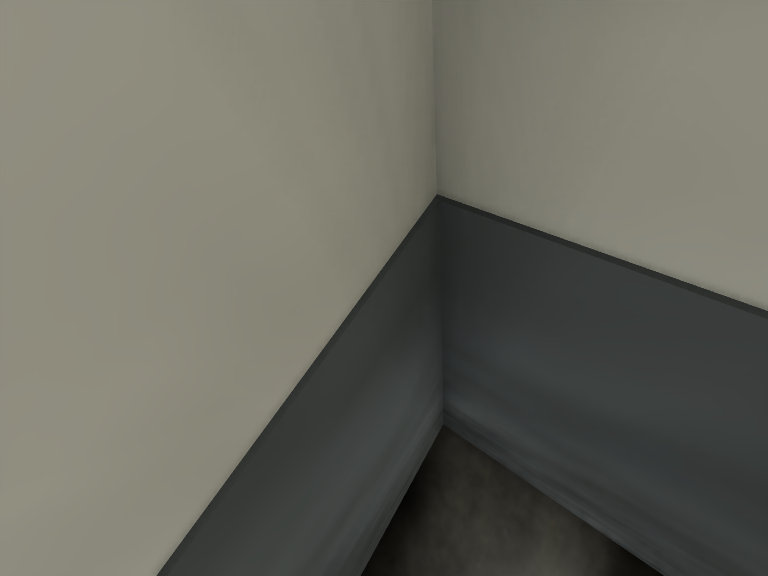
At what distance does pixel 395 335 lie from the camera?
0.12 meters

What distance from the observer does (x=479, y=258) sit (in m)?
0.11

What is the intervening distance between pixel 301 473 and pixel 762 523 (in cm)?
23.1

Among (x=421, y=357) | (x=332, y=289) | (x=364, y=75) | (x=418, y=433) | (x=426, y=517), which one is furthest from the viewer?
(x=426, y=517)

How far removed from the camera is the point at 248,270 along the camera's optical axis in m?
0.05

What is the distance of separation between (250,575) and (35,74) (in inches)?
5.48

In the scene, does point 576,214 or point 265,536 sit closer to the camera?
point 576,214

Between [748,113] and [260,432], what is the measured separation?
0.337ft

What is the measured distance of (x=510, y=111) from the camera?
6.1cm

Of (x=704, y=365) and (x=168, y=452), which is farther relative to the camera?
(x=704, y=365)

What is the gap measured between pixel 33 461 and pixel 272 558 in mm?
115

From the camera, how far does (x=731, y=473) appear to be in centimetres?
12.6

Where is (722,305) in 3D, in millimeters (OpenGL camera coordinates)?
(75, -4, -66)

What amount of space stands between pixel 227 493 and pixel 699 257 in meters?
0.11

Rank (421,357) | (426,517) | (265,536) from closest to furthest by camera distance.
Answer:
(265,536), (421,357), (426,517)

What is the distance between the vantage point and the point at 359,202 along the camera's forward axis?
62mm

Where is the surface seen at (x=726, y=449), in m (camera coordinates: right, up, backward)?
(0.130, -0.061, -0.113)

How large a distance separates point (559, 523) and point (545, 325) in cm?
122.0

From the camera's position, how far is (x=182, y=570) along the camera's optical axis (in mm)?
64

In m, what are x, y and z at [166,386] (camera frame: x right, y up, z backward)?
(-0.031, -0.014, -0.043)

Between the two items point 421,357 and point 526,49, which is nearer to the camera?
point 526,49

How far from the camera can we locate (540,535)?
0.95 metres

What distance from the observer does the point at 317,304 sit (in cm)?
6.6
